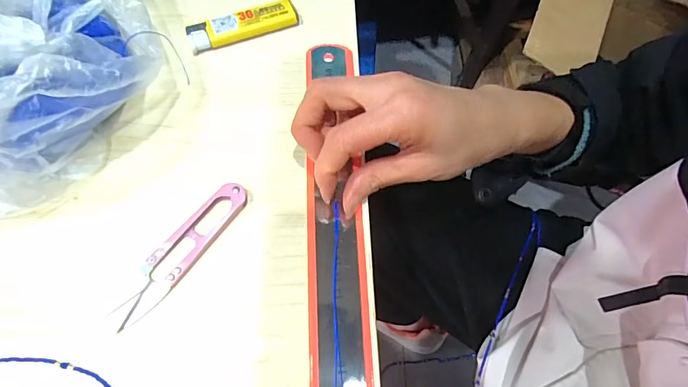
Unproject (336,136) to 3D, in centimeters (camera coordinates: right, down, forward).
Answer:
(-0.4, -3.0, 22.3)

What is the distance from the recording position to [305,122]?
239 millimetres

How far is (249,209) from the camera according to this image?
26.2 centimetres

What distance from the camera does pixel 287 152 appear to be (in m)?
0.28

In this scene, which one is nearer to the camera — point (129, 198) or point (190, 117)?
point (129, 198)

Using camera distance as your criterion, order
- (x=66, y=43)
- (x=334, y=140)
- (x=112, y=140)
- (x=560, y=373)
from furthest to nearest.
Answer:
(x=560, y=373) → (x=112, y=140) → (x=66, y=43) → (x=334, y=140)

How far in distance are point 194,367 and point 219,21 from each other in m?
0.24

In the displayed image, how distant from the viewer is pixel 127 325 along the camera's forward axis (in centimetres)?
22.9

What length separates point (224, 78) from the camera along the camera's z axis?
30.1 centimetres

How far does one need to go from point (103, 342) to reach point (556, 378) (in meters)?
0.30

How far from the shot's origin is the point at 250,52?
31.4cm

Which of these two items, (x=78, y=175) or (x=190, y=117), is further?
(x=190, y=117)

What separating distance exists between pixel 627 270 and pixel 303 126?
0.821 feet

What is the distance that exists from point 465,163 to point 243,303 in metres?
0.15

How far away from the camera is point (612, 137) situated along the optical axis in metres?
0.33

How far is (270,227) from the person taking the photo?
25.7 centimetres

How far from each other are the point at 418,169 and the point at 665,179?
13.9 cm

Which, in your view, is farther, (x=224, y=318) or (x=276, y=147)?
(x=276, y=147)

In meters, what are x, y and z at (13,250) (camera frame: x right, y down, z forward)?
(-0.197, 0.034, 0.245)

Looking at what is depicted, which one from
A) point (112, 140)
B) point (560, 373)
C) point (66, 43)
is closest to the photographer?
point (66, 43)

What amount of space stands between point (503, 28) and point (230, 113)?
0.62 m

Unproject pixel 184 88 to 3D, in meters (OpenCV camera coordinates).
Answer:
(-0.113, -0.074, 0.295)

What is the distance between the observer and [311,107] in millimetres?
236
